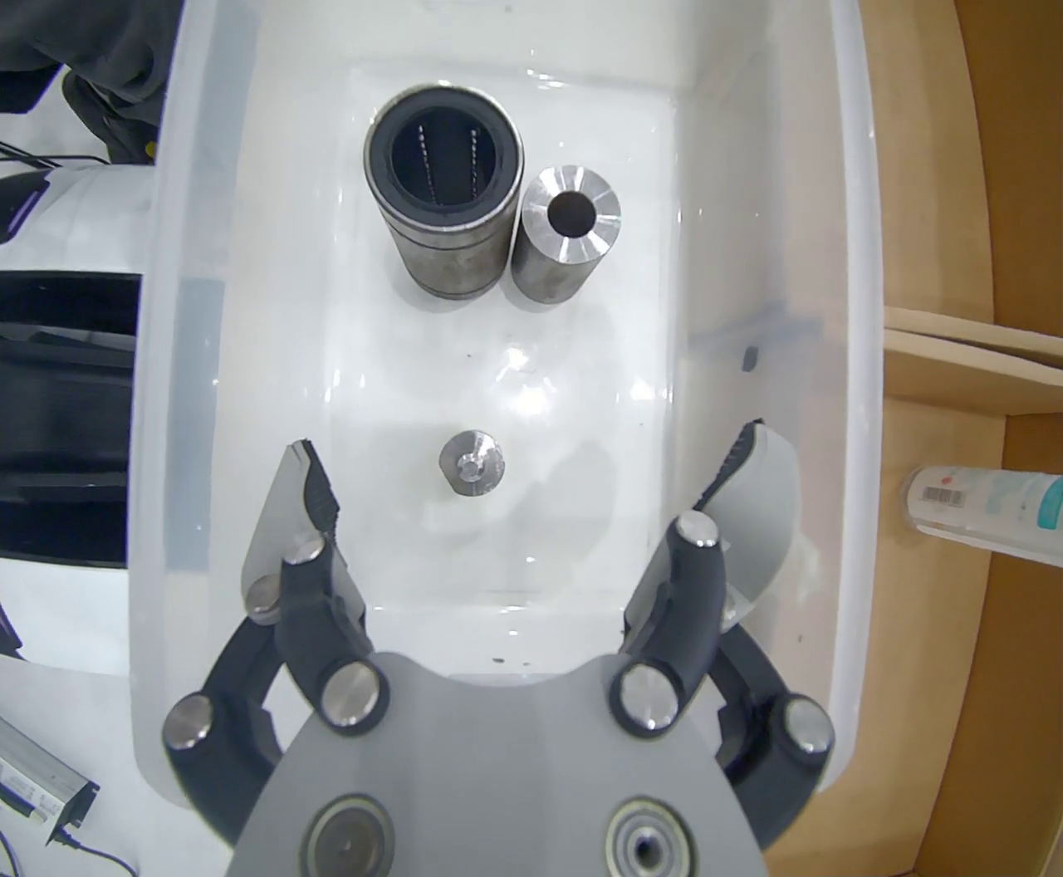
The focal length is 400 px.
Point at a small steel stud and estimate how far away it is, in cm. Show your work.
Pixel: (472, 464)
Endpoints: (456, 435), (489, 491)
Apparent span = √((489 − 456)² + (491 − 435)²) = 65 px
True span ≈ 2.5 cm
Distance from the camera = focal length × true span ÷ apparent span = 400 × 2.5 ÷ 65 = 15.4 cm
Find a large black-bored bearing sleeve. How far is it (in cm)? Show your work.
Pixel: (448, 223)
Endpoints: (384, 218), (523, 157)
Apparent span = √((523 − 384)² + (218 − 157)²) = 152 px
True span ≈ 5.0 cm
Distance from the camera = focal length × true span ÷ apparent span = 400 × 5.0 ÷ 152 = 13.2 cm
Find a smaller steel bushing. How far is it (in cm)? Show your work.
Pixel: (567, 233)
Endpoints: (518, 227), (614, 244)
Apparent span = √((614 − 518)² + (244 − 227)²) = 97 px
True span ≈ 3.7 cm
Distance from the camera = focal length × true span ÷ apparent span = 400 × 3.7 ÷ 97 = 15.3 cm
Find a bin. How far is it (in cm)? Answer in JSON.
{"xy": [849, 249], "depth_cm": 10.9}
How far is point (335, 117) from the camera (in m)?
0.190
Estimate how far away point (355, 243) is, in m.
0.191
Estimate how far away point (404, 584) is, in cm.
19.4
